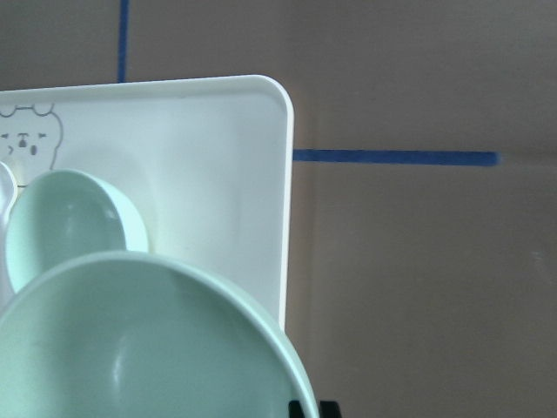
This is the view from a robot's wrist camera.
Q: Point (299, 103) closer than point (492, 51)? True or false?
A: false
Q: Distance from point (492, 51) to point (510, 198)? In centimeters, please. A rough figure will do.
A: 10 cm
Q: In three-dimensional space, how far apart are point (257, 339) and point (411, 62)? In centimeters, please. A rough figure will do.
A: 23 cm
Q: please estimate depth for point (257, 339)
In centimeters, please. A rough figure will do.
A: 19 cm
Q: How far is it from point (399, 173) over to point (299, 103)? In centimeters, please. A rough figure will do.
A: 10 cm
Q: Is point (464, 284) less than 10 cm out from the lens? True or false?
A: false
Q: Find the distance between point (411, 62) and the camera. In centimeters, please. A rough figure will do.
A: 29 cm
